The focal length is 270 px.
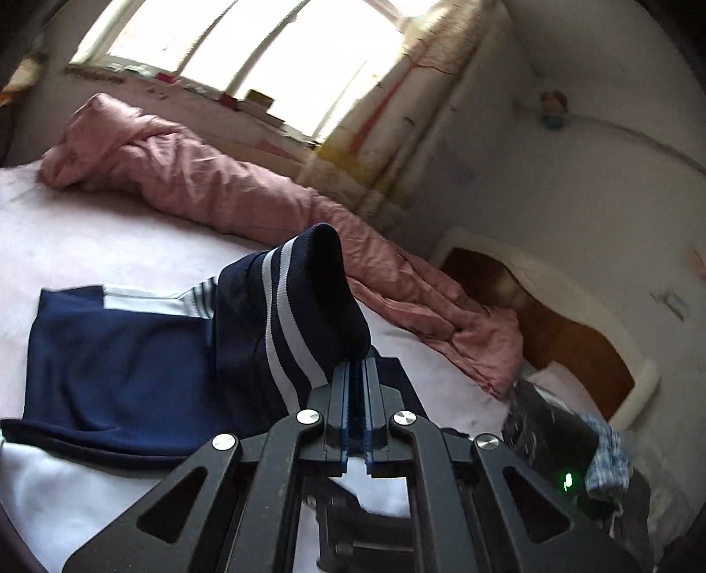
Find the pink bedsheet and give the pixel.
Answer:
[87,233]

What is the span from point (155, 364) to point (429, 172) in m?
1.505

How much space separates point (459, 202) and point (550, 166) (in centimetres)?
69.0

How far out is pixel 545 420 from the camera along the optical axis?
76 millimetres

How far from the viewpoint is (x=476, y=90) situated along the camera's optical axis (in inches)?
45.71

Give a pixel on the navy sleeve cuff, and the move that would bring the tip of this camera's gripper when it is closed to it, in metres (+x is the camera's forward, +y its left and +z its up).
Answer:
[304,309], offset (-0.021, 0.019, 0.029)

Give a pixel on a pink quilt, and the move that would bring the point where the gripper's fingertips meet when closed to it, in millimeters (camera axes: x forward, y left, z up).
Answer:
[230, 193], offset (507, 323, 306)

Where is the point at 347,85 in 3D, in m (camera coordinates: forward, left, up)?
(1.031, 0.016, 1.019)

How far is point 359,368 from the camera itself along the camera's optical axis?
0.108m

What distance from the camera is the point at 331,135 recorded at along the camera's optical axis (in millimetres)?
928

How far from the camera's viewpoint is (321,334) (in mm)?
109

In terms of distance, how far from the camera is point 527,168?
1.320m

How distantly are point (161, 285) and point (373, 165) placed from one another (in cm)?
90.8

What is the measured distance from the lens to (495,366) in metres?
0.764

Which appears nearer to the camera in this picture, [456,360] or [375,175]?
[456,360]

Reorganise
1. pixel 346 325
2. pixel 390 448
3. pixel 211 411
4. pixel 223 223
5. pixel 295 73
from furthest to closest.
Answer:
pixel 295 73 > pixel 223 223 > pixel 211 411 > pixel 346 325 > pixel 390 448

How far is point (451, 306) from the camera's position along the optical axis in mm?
880

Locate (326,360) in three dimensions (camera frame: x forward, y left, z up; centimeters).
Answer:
(11.0, 1.0, -2.7)

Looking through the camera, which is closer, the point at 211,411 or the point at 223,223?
the point at 211,411

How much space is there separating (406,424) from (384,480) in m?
0.262
